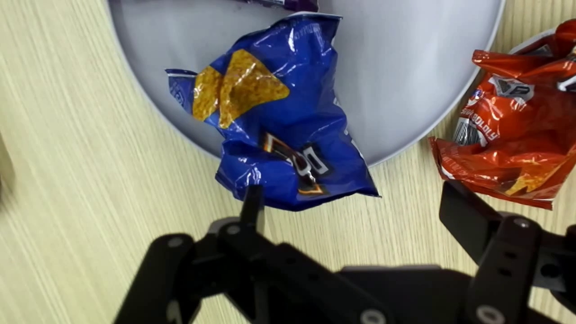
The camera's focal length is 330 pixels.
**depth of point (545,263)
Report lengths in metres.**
0.110 metres.

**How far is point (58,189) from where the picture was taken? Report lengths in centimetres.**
28.9 centimetres.

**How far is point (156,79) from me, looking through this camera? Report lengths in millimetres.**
246 millimetres.

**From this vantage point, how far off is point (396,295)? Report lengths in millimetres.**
84 millimetres.

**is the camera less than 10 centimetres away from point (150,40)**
Nope.

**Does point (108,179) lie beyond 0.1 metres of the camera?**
Yep.

